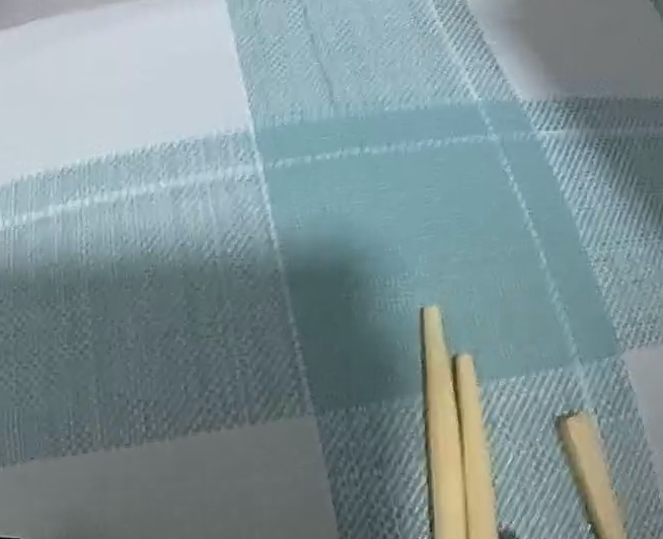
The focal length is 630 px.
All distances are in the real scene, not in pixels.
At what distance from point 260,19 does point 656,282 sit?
0.128 meters

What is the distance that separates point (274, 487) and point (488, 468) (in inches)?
1.69

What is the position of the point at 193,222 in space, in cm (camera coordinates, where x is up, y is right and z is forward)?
(1.1, -3.1, 14.1)

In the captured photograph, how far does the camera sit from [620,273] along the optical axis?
14.1cm

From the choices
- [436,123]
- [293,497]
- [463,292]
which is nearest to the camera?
[293,497]

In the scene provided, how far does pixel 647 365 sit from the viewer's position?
131 mm

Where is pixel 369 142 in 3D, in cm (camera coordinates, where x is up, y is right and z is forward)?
(3.2, 1.0, 15.3)

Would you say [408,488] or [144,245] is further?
[144,245]

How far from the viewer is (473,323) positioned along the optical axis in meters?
0.133

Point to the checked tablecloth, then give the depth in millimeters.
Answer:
(169, 321), 130 millimeters

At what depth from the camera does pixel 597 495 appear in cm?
11.5

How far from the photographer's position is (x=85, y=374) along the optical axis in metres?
0.123

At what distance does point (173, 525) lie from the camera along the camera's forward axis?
0.110m

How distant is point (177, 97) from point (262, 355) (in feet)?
0.246

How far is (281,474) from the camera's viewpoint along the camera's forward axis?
116mm

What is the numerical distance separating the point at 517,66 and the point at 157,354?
126 mm

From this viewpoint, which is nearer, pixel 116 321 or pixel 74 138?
pixel 116 321

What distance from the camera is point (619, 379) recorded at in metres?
0.129
